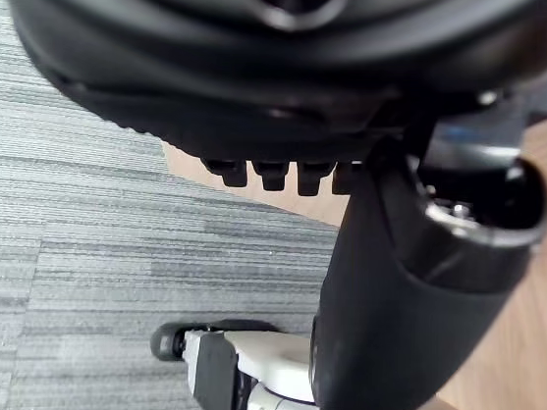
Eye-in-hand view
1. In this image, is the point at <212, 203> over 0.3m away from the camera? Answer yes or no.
yes
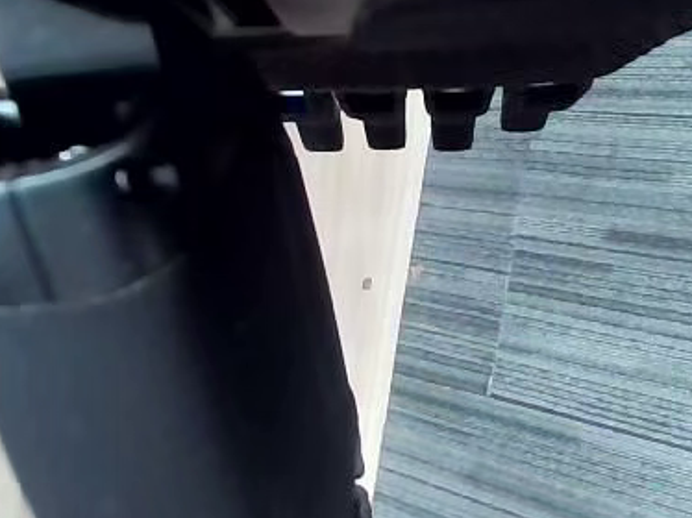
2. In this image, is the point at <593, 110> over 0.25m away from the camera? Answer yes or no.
yes
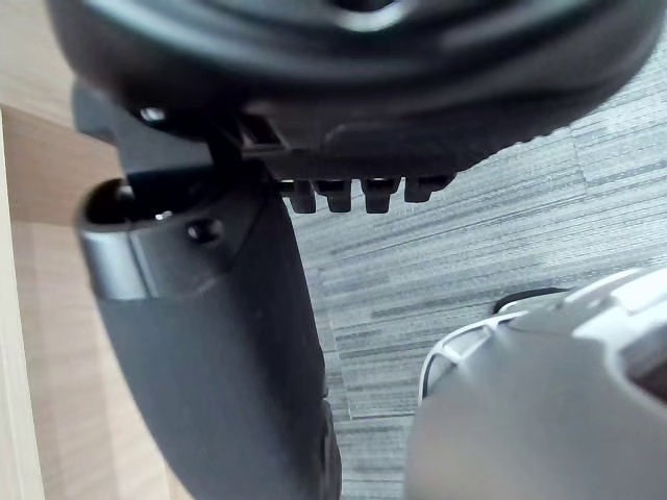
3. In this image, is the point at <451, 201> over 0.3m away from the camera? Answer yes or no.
yes
